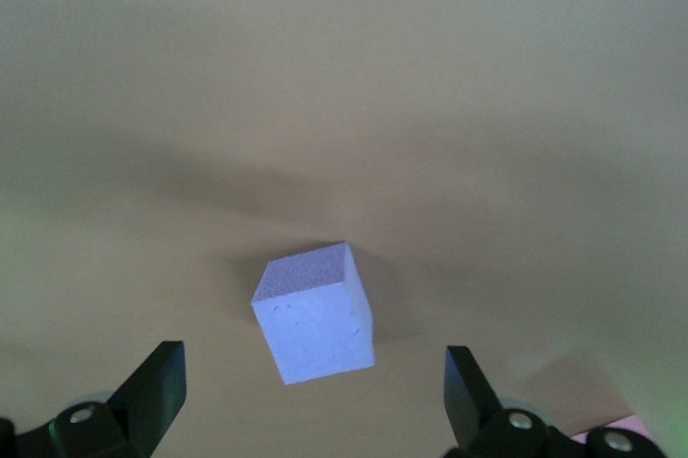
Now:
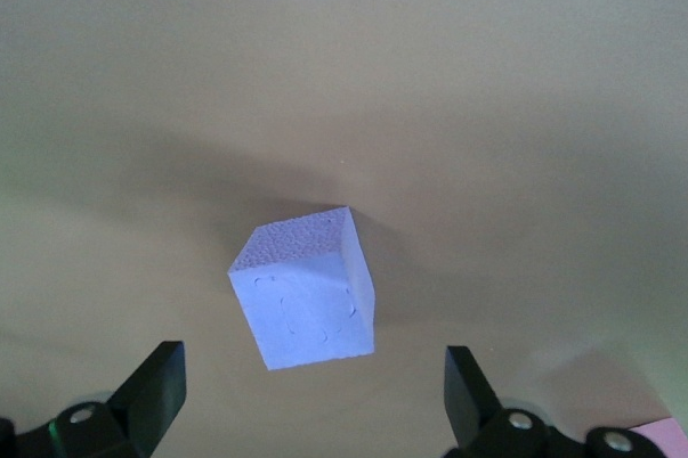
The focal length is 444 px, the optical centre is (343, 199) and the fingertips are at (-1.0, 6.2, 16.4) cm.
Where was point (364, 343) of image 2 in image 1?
[366, 357]
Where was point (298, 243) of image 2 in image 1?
[308, 275]
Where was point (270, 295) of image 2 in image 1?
[287, 321]
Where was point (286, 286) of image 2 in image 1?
[300, 312]
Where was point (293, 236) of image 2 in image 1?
[303, 269]
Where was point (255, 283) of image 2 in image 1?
[273, 310]
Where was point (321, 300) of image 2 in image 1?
[329, 323]
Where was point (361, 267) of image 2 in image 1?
[360, 294]
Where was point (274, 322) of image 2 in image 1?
[290, 344]
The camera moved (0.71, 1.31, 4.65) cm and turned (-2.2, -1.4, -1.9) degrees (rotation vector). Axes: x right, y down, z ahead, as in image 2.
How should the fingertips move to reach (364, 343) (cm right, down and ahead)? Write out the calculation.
Match in image 1: (366, 357)
Lens distortion: small
Corrected for the turn = (366, 357) rotated by (2.2, 1.4, 1.9) degrees = (372, 339)
Shift in x = 372 - 364 = 8 px, too small to triangulate
Depth by eye: about 22.5 cm
Right of the camera = (x - centre x) * depth / focal length = (364 - 343) * 22.5 / 444 = 1.1 cm
Down from the camera = (y - centre y) * depth / focal length = (343 - 199) * 22.5 / 444 = 7.3 cm
From the fingertips = (right, down, depth) - fingertips = (1.1, 7.3, 22.5) - (-1.0, 6.2, 16.4) = (2.1, 1.1, 6.1) cm
Between the fingers? no
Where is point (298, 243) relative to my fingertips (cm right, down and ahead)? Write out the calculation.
Match in image 1: (308, 275)
Lens distortion: small
Corrected for the turn = (308, 275) rotated by (2.2, 1.4, 1.9) degrees = (317, 256)
Shift in x = 317 - 298 = 19 px
Pixels from centre = 317 - 343 = -26 px
Depth = (focal length * move right - pixels from centre * move ahead) / shift = (444 * 0.71 - (-26) * 4.65) / 19 = (315.24 - (-120.9)) / 19 = 436.14 / 19 = 23.0 cm
Right of the camera = (x - centre x) * depth / focal length = (298 - 343) * 23.0 / 444 = -2.3 cm
Down from the camera = (y - centre y) * depth / focal length = (243 - 199) * 23.0 / 444 = 2.3 cm
From the fingertips = (right, down, depth) - fingertips = (-2.3, 2.3, 23.0) - (-1.0, 6.2, 16.4) = (-1.3, -3.9, 6.6) cm
Between the fingers? no
